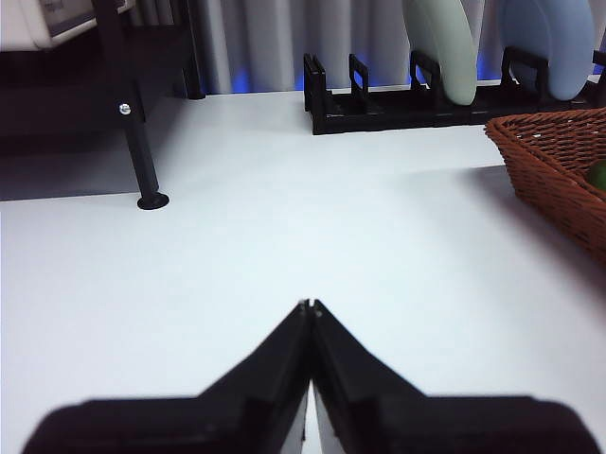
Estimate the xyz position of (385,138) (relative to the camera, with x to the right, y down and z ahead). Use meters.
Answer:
(0.097, -0.115, 0.553)

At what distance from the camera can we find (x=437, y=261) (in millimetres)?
329

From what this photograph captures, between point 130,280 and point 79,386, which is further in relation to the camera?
point 130,280

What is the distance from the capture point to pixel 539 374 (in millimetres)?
240

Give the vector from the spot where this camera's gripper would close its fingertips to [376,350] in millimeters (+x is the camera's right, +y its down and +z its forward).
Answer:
(40, 47, 124)

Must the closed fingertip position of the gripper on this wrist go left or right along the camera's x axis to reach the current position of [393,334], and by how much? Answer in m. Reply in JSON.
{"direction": "right", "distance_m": 0.052}

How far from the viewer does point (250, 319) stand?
0.280m

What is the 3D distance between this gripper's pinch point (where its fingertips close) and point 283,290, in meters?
0.173

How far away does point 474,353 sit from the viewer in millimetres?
254

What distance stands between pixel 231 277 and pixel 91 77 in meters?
0.209

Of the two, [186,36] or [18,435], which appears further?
[186,36]

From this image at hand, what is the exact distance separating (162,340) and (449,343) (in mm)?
175

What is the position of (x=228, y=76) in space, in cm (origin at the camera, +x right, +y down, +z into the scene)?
(-14.1, -26.2, 74.4)

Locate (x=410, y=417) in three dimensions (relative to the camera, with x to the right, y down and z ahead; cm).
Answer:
(1.2, 2.4, 5.4)

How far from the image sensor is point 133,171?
479 millimetres

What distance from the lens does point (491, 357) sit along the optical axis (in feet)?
0.823

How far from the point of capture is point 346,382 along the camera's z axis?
0.082 metres

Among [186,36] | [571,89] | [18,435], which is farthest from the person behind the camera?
[186,36]

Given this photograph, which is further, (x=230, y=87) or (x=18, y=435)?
(x=230, y=87)

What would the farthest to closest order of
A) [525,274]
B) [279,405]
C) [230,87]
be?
[230,87], [525,274], [279,405]

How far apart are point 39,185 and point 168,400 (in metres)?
0.483

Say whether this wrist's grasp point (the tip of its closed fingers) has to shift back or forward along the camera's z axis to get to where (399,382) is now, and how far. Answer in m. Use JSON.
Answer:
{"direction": "back", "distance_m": 0.050}

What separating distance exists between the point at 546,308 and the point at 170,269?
0.266 meters

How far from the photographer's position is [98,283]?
1.033ft

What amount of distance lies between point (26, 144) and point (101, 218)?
0.860ft

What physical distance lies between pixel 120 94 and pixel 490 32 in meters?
0.673

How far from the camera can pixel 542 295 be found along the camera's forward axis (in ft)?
0.965
